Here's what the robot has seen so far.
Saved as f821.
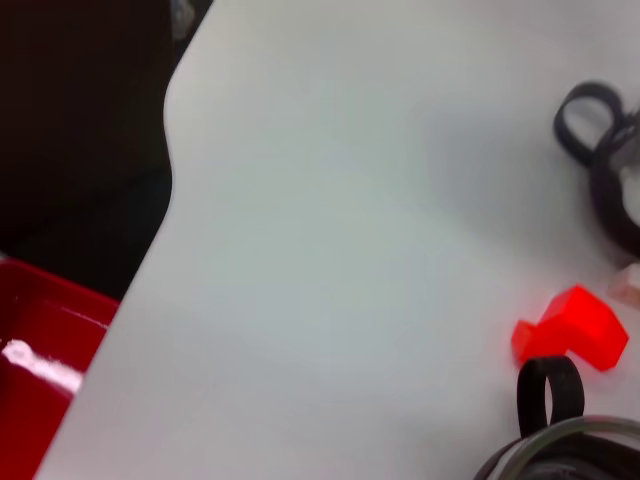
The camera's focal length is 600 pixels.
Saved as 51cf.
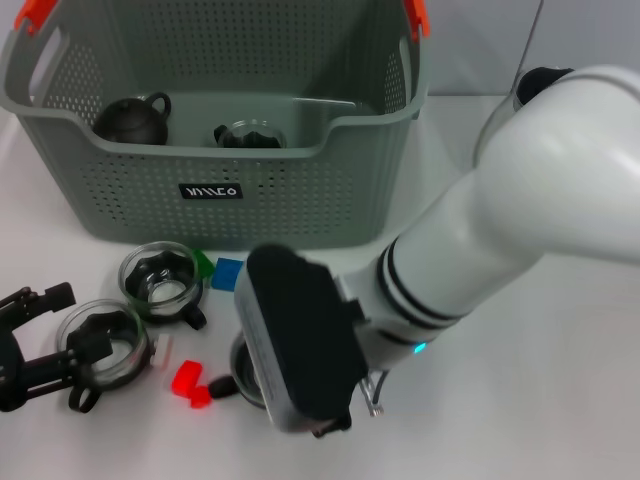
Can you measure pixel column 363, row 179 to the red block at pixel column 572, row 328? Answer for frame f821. 0.104 m
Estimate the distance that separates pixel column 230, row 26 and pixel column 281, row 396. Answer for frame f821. 0.170 m
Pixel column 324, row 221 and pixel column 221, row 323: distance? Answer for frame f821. 0.061 m
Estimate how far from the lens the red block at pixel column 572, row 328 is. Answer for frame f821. 0.239 m
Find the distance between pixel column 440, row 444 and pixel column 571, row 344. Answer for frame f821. 0.067 m
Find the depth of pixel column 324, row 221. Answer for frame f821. 0.256 m
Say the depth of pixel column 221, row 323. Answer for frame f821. 0.234 m
